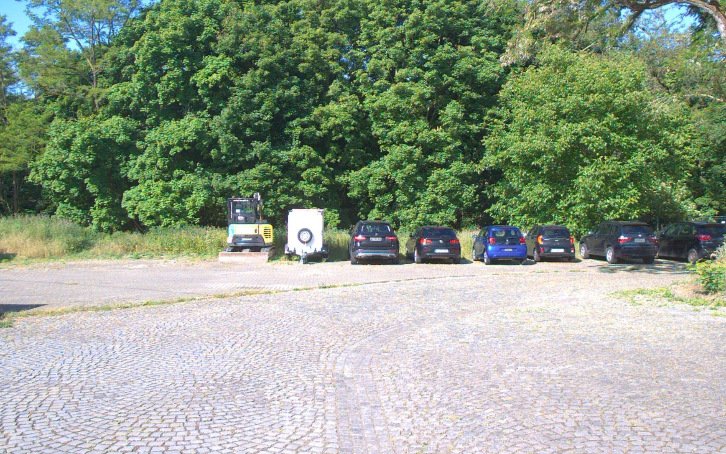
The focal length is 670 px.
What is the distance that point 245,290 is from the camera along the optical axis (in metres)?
16.2

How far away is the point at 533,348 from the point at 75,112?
139 ft

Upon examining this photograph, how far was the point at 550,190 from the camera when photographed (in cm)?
3604

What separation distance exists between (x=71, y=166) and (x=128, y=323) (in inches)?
1165

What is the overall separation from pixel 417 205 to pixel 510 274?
58.6ft

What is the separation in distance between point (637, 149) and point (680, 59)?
24459 mm

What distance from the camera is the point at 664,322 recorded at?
9.98 metres

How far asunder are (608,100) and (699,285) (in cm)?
2059

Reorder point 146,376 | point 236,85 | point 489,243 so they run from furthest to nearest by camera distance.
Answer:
1. point 236,85
2. point 489,243
3. point 146,376

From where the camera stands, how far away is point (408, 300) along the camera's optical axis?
13777 millimetres

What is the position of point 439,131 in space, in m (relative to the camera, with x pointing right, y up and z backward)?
(4.37, 5.25, -38.88)

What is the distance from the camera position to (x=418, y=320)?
36.4ft

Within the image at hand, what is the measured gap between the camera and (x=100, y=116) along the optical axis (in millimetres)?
41567

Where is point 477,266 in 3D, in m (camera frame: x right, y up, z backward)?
(4.21, -1.39, -24.89)

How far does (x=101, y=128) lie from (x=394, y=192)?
17.5m

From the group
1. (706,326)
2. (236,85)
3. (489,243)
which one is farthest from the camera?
(236,85)

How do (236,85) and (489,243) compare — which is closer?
(489,243)

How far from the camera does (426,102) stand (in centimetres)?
3925

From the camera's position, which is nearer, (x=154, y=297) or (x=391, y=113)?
(x=154, y=297)

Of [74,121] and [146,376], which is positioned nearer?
[146,376]

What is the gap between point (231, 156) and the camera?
132ft

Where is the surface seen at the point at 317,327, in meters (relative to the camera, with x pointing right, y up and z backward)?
(-0.70, -1.45, -10.18)

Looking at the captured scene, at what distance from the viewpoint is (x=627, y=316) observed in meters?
10.9
